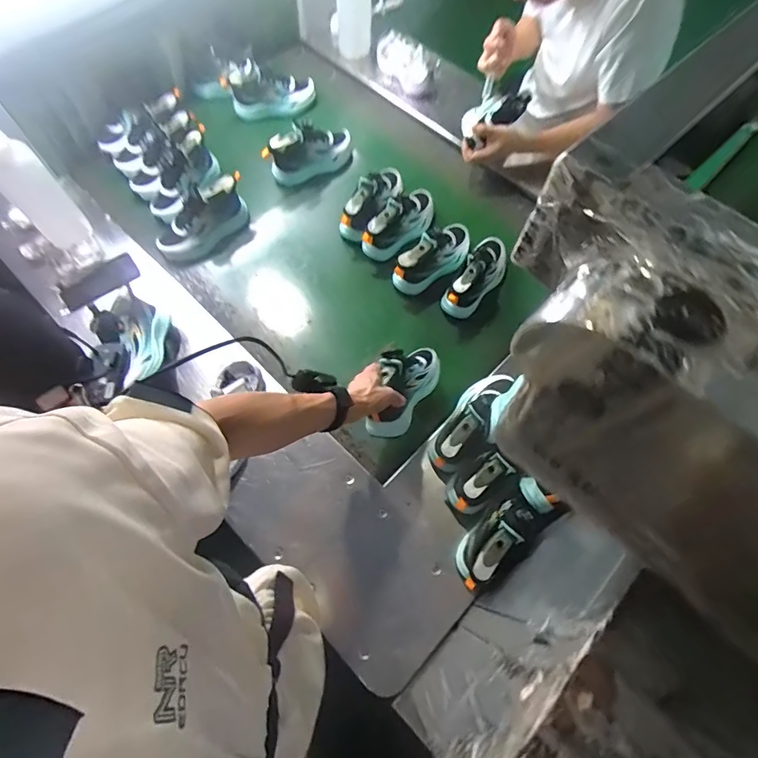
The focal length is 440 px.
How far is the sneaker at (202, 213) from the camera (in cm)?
100.0
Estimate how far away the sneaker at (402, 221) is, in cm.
102.0
